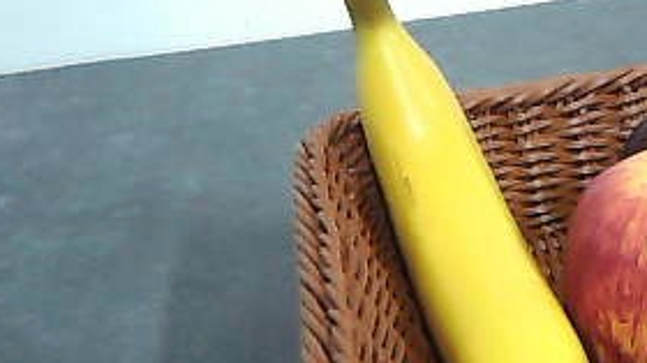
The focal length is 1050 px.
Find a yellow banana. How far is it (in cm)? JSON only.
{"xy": [511, 352], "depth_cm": 28.0}
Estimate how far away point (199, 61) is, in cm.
69.4
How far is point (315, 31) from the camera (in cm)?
71.6
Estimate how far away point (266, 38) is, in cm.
71.5
